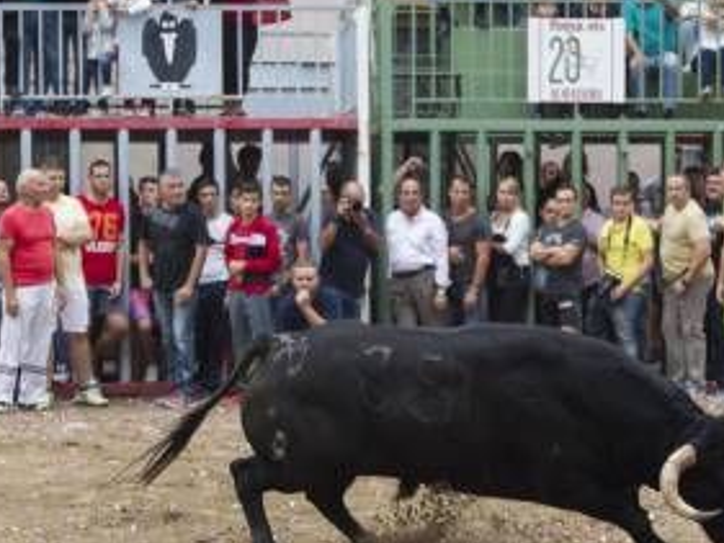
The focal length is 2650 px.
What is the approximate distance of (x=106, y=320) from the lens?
63.9ft

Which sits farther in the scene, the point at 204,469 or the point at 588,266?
the point at 588,266

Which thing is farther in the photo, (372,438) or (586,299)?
(586,299)

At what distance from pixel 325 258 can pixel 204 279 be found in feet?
2.97

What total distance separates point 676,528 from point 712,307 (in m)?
6.76

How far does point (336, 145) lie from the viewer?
20.7 meters

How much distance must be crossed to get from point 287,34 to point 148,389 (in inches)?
132

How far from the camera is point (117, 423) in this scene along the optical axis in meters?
17.5

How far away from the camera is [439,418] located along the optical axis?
38.6 ft

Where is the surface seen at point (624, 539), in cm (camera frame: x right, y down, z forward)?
(129, 131, 1305)

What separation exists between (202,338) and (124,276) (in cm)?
74

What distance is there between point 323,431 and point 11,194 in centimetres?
864

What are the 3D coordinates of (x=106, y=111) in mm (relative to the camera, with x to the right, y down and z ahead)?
(-1966, -1231, 20336)

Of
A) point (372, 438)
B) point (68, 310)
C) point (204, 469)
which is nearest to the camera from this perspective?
point (372, 438)

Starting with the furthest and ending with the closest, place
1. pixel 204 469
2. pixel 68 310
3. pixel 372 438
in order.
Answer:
pixel 68 310 → pixel 204 469 → pixel 372 438

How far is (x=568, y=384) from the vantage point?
1176 cm

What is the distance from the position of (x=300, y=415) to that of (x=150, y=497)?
7.48 feet

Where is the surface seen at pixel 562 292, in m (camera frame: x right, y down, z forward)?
(1.47, 0.15, 19.52)

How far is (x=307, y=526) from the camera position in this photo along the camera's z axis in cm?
1319

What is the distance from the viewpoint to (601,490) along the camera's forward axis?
11739 millimetres

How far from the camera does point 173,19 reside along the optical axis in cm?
2024

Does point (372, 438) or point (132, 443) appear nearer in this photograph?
point (372, 438)

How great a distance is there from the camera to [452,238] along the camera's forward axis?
774 inches
